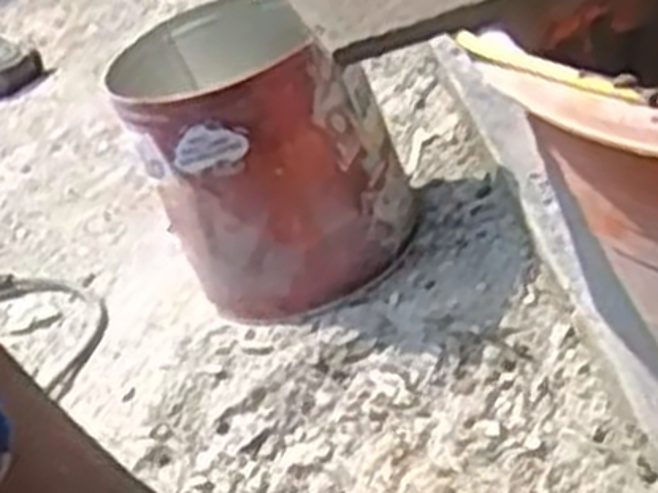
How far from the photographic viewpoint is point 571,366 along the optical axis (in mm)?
645

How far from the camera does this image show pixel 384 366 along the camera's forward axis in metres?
0.709

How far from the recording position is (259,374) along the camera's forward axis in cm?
71.9

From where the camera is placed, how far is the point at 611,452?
595mm

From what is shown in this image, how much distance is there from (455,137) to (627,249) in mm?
431

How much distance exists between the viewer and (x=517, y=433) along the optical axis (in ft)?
2.139

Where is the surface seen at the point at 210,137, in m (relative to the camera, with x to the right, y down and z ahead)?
(-0.065, -0.061, 0.689)

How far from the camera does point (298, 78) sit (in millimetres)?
694

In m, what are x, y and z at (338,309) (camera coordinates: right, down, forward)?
(0.006, 0.038, 0.745)

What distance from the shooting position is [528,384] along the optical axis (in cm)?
67.2

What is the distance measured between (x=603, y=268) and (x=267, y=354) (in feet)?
1.004

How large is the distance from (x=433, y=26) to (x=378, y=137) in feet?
0.983

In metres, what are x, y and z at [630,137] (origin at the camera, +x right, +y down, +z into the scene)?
(0.094, -0.034, 0.372)

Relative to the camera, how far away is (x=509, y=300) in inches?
27.40

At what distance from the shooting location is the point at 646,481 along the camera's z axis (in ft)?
1.865
